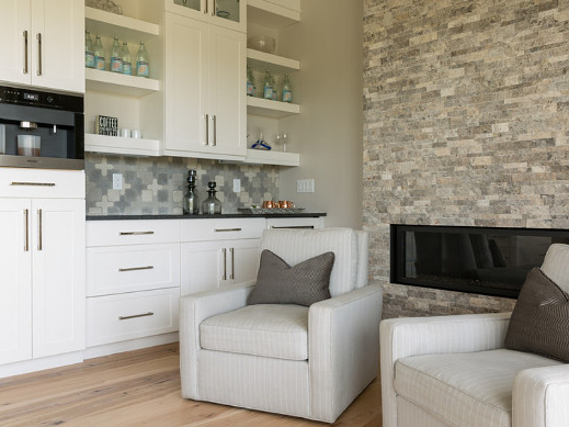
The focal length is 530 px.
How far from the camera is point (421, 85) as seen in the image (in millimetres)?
3468

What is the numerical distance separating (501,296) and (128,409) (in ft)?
7.02

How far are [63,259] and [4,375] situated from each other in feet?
2.24

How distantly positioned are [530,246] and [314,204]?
6.58 feet

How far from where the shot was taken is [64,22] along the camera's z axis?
3.15m

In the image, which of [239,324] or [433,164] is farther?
[433,164]

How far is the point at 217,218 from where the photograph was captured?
3832 mm

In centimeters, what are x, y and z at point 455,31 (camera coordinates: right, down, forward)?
(107, -114, 328)

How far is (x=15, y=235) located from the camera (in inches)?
117

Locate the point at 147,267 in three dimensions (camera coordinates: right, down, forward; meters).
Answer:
(-0.88, 0.35, 3.51)

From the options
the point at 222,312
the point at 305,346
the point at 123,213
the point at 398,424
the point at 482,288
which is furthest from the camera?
the point at 123,213

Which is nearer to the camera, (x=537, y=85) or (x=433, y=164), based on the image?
(x=537, y=85)

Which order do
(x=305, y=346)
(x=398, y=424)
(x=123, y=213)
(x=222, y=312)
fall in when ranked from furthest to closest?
(x=123, y=213) → (x=222, y=312) → (x=305, y=346) → (x=398, y=424)

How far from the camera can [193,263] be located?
3.73 m

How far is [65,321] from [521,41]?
3.06 m

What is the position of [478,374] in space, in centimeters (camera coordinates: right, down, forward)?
(60, 49, 161)

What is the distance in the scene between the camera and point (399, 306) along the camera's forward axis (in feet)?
12.1

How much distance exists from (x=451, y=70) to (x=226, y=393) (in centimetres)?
231

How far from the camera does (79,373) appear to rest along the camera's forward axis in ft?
10.1

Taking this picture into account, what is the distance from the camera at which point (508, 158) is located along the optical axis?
119 inches

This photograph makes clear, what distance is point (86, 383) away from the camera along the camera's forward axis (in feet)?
9.50

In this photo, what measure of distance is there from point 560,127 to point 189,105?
8.07 ft
